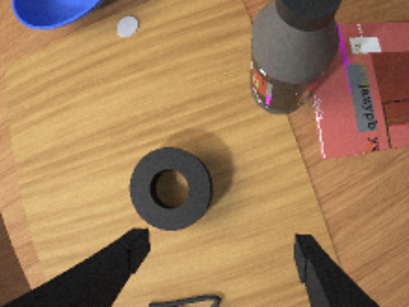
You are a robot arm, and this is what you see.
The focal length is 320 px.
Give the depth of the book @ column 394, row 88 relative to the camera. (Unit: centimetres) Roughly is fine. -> 24 cm
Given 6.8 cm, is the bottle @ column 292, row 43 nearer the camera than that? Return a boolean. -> false
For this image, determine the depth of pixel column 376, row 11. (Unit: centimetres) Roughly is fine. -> 26 cm
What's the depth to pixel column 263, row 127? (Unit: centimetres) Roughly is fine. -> 26 cm
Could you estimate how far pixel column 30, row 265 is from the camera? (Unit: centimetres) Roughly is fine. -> 28 cm
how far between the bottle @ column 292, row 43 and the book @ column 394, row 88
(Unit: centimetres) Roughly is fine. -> 16 cm
